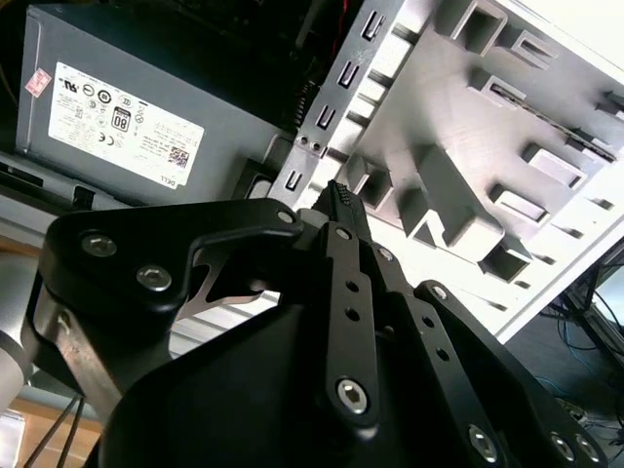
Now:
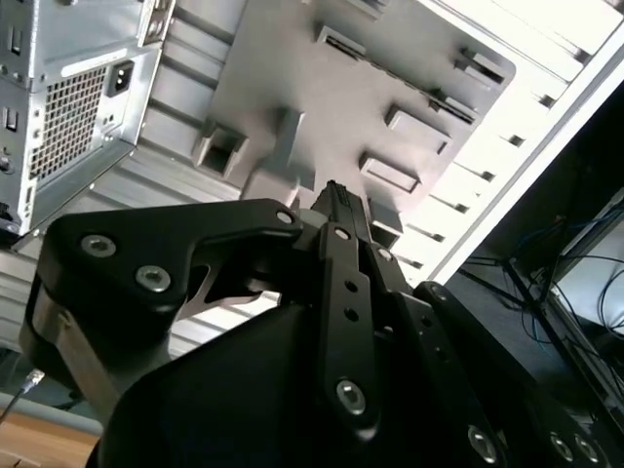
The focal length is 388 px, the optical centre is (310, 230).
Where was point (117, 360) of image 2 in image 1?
on the gripper
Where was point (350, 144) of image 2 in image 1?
[485, 178]
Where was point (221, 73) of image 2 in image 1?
[375, 113]
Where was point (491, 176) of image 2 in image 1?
[611, 206]
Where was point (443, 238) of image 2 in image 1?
[553, 261]
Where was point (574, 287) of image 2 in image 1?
[611, 294]
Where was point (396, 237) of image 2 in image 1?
[526, 263]
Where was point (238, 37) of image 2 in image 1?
[397, 81]
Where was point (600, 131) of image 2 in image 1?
out of view
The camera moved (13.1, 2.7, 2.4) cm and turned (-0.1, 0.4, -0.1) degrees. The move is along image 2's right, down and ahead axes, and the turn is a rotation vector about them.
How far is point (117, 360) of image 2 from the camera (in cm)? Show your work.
Same point in image 1: it moves with the camera, so can't triangulate
Estimated depth ≈ 7.1 cm
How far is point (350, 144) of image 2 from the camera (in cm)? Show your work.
Same point in image 1: (485, 178)
Lens distortion: small
Corrected for the turn = (485, 178) rotated by (0.1, -0.4, 0.1) degrees = (482, 178)
Disparity in x = 482 − 350 = 132 px
Pixels from centre = 482 − 310 = 172 px
Depth = (focal length × move right − pixels from centre × move ahead) ÷ disparity = (388 × 13.1 − 172 × 2.4) ÷ 132 = (5082.8 − 412.8) ÷ 132 = 4670 ÷ 132 = 35.4 cm
